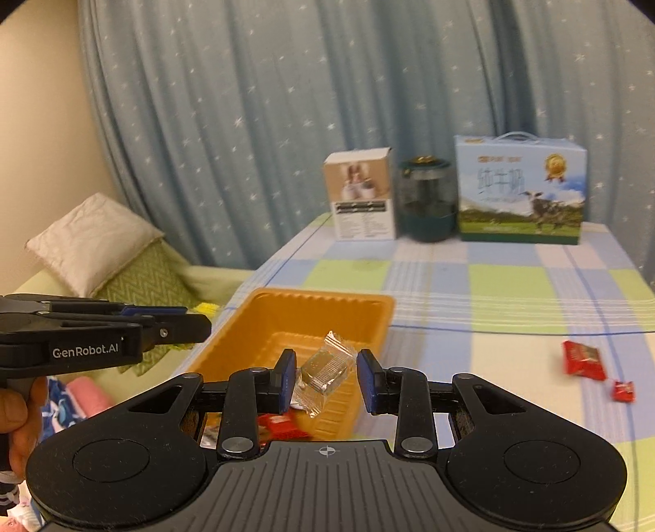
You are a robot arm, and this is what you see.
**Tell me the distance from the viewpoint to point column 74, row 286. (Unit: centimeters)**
76.4 centimeters

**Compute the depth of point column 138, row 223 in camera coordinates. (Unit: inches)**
39.3 inches

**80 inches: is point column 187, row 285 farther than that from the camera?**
no

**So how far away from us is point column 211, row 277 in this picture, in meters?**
1.108 meters

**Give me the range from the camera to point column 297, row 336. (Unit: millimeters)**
454 millimeters

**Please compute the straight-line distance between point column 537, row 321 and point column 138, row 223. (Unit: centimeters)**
123.5 centimeters

